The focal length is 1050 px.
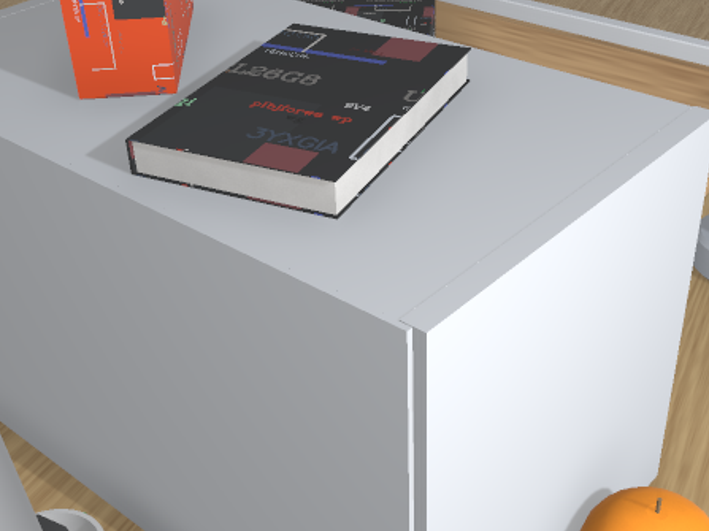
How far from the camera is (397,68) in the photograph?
0.589 metres

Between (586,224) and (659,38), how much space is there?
0.910ft

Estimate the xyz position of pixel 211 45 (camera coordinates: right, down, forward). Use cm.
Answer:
(-9.4, -14.4, 68.8)

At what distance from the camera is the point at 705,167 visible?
1.923 ft

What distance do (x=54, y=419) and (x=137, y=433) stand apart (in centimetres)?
11.0

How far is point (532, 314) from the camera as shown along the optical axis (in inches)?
19.01

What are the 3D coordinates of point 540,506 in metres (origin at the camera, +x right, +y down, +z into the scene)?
(0.102, 0.132, 0.574)

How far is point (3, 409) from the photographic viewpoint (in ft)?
2.553

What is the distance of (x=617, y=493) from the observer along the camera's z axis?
0.616m

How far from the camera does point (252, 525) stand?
1.919ft

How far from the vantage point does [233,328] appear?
50.6 centimetres

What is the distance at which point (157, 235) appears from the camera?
1.691ft

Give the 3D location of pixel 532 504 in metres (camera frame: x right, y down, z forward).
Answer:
(0.096, 0.129, 0.564)

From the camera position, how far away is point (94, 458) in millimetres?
700
